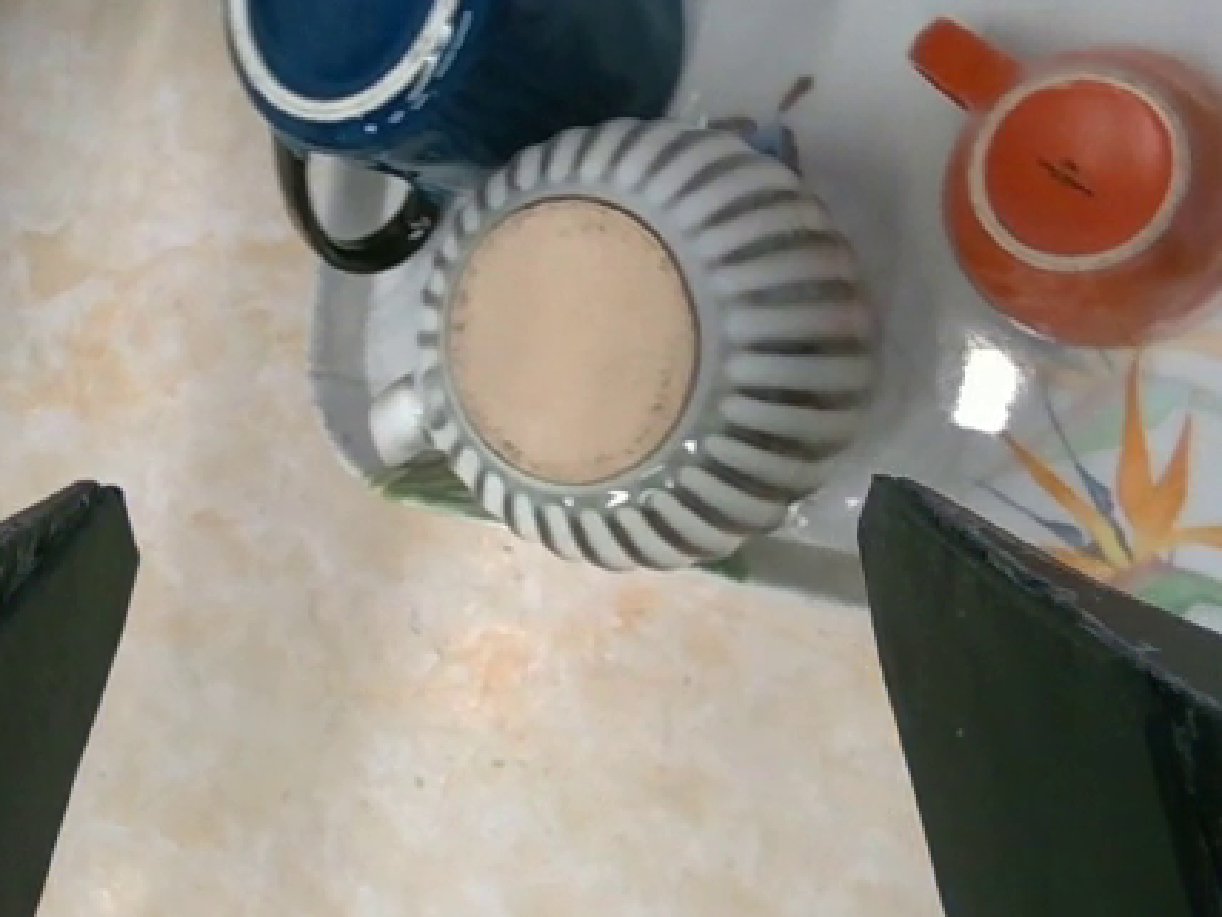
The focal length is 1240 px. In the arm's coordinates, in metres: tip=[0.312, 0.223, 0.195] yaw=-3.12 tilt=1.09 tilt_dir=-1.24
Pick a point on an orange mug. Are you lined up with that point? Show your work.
Orange mug: at (1109, 192)
Where the gripper would land if it went straight down: (797, 503)
Offset right in the picture ≈ 0.061 m
Offset up in the picture ≈ 0.056 m
Picture right, in the arm's axes = (cos(yaw), sin(yaw)) = (cos(-3.12), sin(-3.12)) = (-1.000, -0.022)
Picture up, in the arm's axes = (-sin(yaw), cos(yaw)) = (0.022, -1.000)
Move = offset right × picture right + offset up × picture up = 0.061 × (-1.000, -0.022) + 0.056 × (0.022, -1.000) = (-0.060, -0.057) m
New position = tip + move = (0.312, 0.223) + (-0.060, -0.057) = (0.252, 0.166) m
Length of the move = √((-0.060)² + (-0.057)²) = 0.083 m
Lined up (within 0.02 m)? 0.083 ≥ 0.02, so no
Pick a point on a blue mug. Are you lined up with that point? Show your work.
Blue mug: at (452, 1)
Where the gripper would land if it went straight down: (797, 503)
Offset right in the picture ≈ -0.059 m
Offset up in the picture ≈ 0.104 m
Picture right, in the arm's axes = (cos(yaw), sin(yaw)) = (cos(-3.12), sin(-3.12)) = (-1.000, -0.022)
Picture up, in the arm's axes = (-sin(yaw), cos(yaw)) = (0.022, -1.000)
Move = offset right × picture right + offset up × picture up = -0.059 × (-1.000, -0.022) + 0.104 × (0.022, -1.000) = (0.061, -0.103) m
New position = tip + move = (0.312, 0.223) + (0.061, -0.103) = (0.373, 0.120) m
Length of the move = √(0.061² + (-0.103)²) = 0.120 m
Lined up (within 0.02 m)? 0.120 ≥ 0.02, so no
